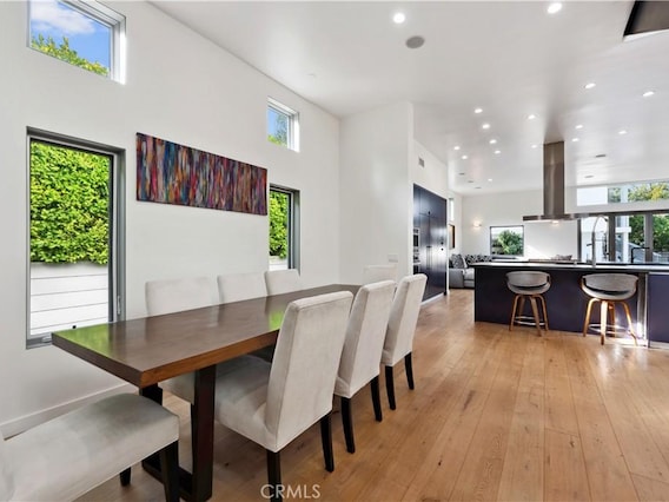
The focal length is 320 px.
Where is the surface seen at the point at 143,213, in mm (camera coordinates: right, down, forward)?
(-1681, -328, 2895)

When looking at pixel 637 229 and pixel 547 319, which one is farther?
pixel 637 229

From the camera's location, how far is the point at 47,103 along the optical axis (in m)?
2.38

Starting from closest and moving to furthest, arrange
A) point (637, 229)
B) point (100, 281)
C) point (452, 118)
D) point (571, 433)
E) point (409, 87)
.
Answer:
point (571, 433)
point (100, 281)
point (409, 87)
point (452, 118)
point (637, 229)

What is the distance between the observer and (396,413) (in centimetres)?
225

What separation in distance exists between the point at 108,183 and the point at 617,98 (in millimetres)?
6261

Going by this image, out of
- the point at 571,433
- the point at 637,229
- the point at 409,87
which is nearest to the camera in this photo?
the point at 571,433

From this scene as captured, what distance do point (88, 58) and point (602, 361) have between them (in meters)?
5.45

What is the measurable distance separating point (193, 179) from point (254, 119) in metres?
1.21

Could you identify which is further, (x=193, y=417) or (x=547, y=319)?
(x=547, y=319)

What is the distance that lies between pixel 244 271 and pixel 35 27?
2566 mm

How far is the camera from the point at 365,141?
5124 millimetres

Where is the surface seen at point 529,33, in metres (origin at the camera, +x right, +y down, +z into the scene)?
(1.94, -2.16, 3.04)

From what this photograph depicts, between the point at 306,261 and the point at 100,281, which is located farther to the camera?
the point at 306,261

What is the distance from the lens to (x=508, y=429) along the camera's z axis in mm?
1990

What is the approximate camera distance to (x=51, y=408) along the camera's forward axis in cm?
237

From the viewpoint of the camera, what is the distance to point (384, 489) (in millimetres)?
1531

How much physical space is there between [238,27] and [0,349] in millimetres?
3275

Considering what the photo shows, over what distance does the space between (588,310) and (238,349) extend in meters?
4.30

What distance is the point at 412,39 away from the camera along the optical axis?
127 inches

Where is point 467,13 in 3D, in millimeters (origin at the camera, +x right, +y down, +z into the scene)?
(1208, -2154, 2813)

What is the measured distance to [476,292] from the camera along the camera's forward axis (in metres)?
4.86

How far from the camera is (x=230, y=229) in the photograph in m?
3.66
